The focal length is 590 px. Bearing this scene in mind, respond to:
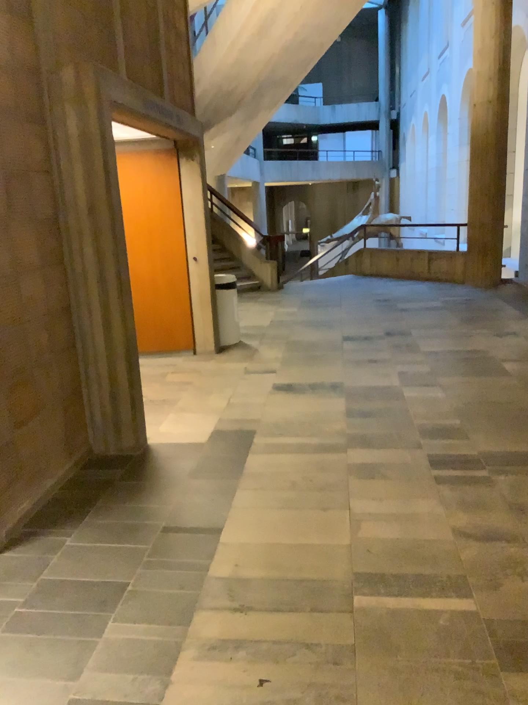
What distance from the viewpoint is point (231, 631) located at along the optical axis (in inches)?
83.1

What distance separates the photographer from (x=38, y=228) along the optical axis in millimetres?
3111

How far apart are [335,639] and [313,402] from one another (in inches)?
96.2

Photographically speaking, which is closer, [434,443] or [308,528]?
[308,528]

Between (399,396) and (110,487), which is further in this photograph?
(399,396)

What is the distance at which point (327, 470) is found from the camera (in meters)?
3.31

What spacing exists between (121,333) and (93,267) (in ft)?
1.39

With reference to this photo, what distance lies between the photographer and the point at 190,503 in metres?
3.02

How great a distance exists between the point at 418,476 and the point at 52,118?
2.82 m

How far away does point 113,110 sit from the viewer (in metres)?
3.68

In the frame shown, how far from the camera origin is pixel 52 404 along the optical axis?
128 inches

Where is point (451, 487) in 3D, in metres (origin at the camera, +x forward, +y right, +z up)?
(3.03, 0.97, -0.73)

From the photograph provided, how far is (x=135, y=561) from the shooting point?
8.34 ft

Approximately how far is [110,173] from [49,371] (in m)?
1.16

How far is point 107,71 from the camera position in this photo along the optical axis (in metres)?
3.47

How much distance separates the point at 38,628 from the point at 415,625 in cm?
137

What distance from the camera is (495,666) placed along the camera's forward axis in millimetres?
1902

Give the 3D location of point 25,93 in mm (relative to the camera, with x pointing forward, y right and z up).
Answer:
(3027, -1225, 1290)

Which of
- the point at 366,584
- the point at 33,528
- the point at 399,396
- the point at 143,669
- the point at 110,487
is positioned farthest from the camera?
the point at 399,396

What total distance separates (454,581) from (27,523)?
1983 millimetres

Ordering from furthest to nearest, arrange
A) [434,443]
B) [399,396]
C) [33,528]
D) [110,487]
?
[399,396]
[434,443]
[110,487]
[33,528]

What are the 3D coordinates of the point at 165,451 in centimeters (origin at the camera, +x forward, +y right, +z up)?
(367, -61, -67)
